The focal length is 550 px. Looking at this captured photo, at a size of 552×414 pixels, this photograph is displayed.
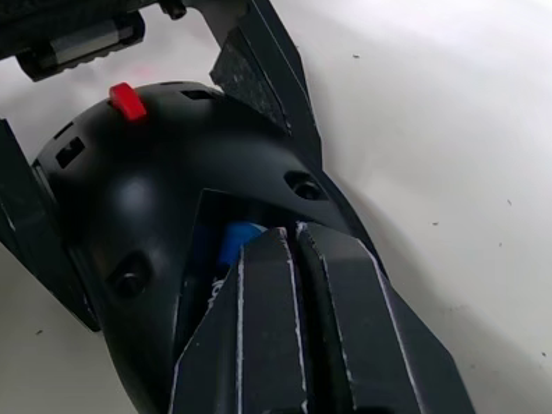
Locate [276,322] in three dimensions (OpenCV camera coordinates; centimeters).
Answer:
(0.0, 1.4, 6.6)

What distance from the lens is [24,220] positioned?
0.110 m

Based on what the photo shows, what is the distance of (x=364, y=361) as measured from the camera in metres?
0.063

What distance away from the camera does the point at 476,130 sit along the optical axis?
0.154 metres

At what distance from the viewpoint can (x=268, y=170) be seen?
119 mm

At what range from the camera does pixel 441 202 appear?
0.456 ft

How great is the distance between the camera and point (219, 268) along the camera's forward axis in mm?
106

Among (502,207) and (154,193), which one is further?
(502,207)

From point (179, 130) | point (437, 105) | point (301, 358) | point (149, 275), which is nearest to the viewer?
point (301, 358)

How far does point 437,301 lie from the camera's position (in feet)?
0.403

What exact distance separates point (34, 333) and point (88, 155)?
0.143 feet

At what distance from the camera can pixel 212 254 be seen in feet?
0.347

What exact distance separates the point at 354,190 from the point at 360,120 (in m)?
0.026

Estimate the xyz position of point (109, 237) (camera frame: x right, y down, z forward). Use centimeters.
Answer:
(-3.5, 0.6, 11.1)

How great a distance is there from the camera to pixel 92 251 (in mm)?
112

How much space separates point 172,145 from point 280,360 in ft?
0.232

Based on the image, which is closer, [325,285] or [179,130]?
[325,285]

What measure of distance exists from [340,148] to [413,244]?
35 millimetres

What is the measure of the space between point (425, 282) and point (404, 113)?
0.055 m

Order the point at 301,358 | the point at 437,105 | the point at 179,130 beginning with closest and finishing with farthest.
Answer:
the point at 301,358 < the point at 179,130 < the point at 437,105

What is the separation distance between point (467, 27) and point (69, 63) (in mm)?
128

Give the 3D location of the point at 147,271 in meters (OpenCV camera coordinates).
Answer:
(-0.025, 0.012, 0.104)

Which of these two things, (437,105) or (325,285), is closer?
(325,285)
